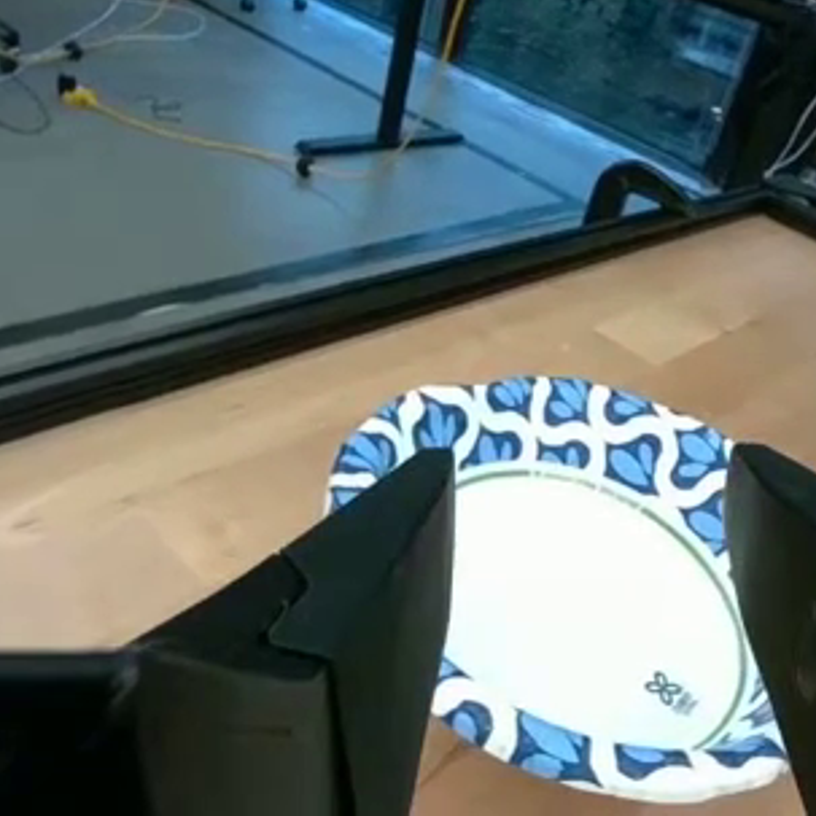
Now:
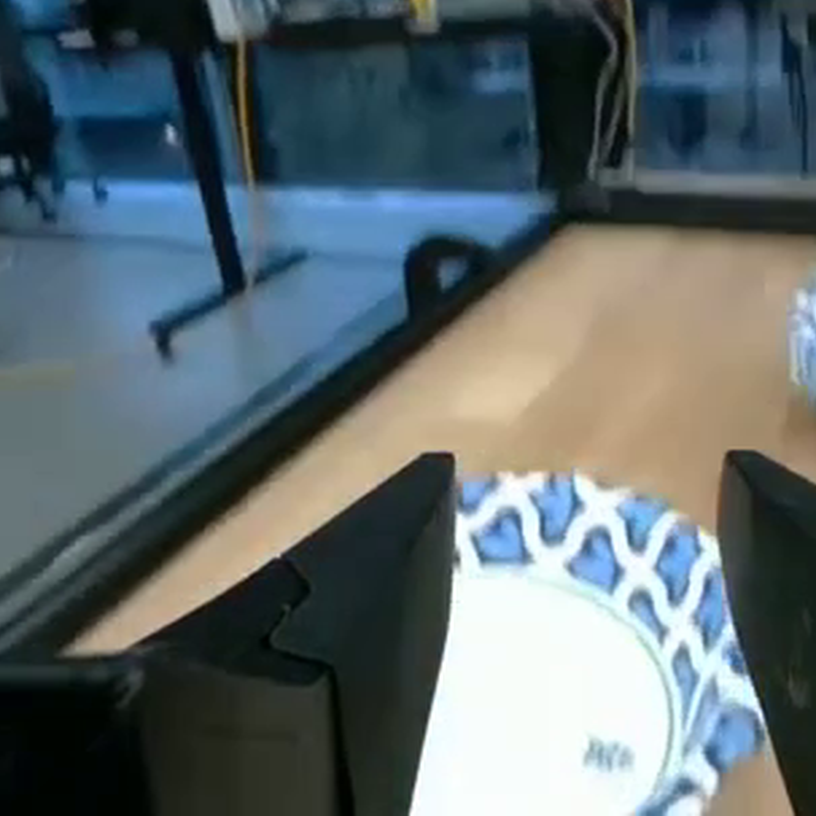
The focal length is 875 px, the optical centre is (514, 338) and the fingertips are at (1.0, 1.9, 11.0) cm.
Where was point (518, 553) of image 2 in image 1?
[644, 481]
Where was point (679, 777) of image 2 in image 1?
[759, 739]
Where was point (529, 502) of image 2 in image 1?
[673, 438]
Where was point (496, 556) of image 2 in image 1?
[620, 475]
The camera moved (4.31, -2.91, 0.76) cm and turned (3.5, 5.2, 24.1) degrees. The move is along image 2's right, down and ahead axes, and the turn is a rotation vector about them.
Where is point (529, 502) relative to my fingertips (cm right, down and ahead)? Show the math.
Same point in image 1: (673, 438)
Lens distortion: small
Without the rotation = (673, 438) rotated by (-3.5, -5.2, -24.1) degrees = (633, 432)
Shift in x = 633 − 529 = 104 px
Pixels from centre = 633 − 514 = 119 px
Depth = (focal length × move right − pixels from centre × move ahead) ÷ shift = (875 × 4.31 − 119 × 0.76) ÷ 104 = (3771.25 − 90.44) ÷ 104 = 3680.81 ÷ 104 = 35.4 cm
Right of the camera = (x − centre x) × depth ÷ focal length = (529 − 514) × 35.4 ÷ 875 = 0.6 cm
Down from the camera = (y − centre y) × depth ÷ focal length = (502 − 338) × 35.4 ÷ 875 = 6.6 cm
From the fingertips = (right, down, depth) − fingertips = (0.6, 6.6, 35.4) − (1.0, 1.9, 11.0) = (-0.4, 4.7, 24.4) cm
Between the fingers? no
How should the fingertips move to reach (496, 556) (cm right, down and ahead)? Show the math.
Same point in image 1: (620, 475)
Lens distortion: small
Without the rotation = (620, 475) rotated by (-3.5, -5.2, -24.1) degrees = (601, 488)
Shift in x = 601 − 496 = 105 px
Pixels from centre = 601 − 514 = 87 px
Depth = (focal length × move right − pixels from centre × move ahead) ÷ shift = (875 × 4.31 − 87 × 0.76) ÷ 105 = (3771.25 − 66.12) ÷ 105 = 3705.13 ÷ 105 = 35.3 cm
Right of the camera = (x − centre x) × depth ÷ focal length = (496 − 514) × 35.3 ÷ 875 = -0.7 cm
Down from the camera = (y − centre y) × depth ÷ focal length = (556 − 338) × 35.3 ÷ 875 = 8.8 cm
From the fingertips = (right, down, depth) − fingertips = (-0.7, 8.8, 35.3) − (1.0, 1.9, 11.0) = (-1.7, 6.9, 24.3) cm
Between the fingers? no
